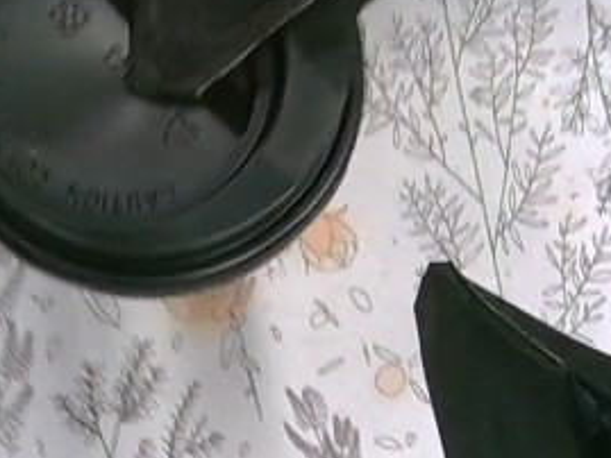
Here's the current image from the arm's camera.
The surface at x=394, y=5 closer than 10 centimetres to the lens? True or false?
false
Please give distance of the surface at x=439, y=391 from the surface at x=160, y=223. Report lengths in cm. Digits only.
5.7
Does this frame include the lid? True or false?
true
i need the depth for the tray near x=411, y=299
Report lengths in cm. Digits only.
not in this picture
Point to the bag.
not in this picture
